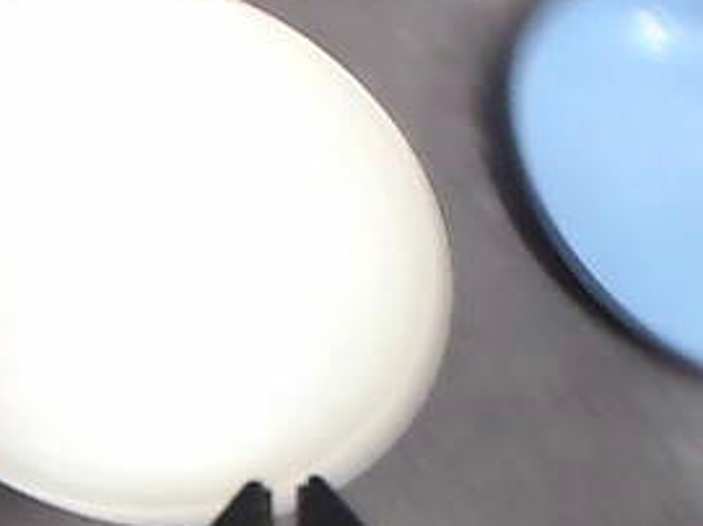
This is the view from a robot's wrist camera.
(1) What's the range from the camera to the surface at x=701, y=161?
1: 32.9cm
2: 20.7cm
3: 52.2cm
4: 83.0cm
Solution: 3
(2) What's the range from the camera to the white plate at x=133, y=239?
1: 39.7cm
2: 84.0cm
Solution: 1
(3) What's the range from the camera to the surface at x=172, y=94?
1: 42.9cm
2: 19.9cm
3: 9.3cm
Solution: 1
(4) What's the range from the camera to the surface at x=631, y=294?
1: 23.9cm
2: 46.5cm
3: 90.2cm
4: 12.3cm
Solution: 2
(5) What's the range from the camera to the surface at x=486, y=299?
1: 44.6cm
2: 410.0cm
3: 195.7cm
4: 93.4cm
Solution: 1
